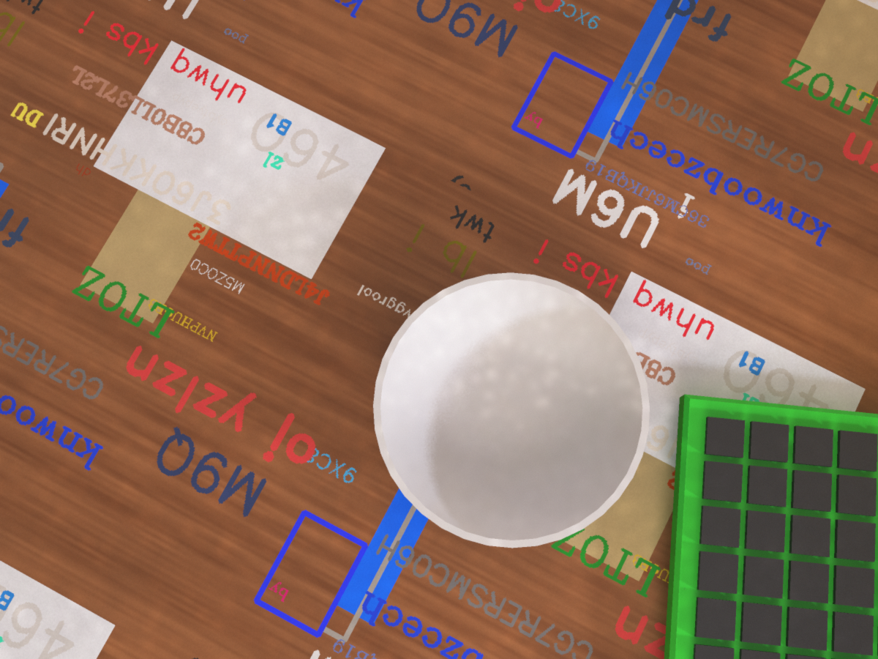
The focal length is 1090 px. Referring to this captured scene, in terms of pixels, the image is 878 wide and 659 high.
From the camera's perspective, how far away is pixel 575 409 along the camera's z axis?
1.586 ft

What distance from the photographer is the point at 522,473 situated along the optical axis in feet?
1.567

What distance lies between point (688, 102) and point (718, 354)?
12.1 centimetres

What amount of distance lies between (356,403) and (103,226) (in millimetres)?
144

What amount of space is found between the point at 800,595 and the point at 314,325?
0.785 ft

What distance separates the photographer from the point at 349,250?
0.502 meters

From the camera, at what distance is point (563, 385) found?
1.593 feet

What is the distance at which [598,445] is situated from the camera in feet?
1.550

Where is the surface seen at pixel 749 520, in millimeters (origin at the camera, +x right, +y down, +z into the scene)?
(131, 81, 461)

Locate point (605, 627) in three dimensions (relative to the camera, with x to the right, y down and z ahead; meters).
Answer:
(0.072, 0.128, 0.469)

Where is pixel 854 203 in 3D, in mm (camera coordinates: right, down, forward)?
(193, -59, 507)

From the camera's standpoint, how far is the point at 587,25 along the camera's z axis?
525 mm

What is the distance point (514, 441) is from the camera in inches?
18.92

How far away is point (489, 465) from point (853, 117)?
0.783 feet

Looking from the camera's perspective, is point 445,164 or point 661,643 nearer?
point 661,643

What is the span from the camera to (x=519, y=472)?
0.478 metres

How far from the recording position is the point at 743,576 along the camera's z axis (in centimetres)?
45.9

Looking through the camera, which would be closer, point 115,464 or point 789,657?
point 789,657

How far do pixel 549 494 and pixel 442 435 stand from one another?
53 millimetres

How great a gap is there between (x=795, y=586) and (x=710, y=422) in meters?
0.076
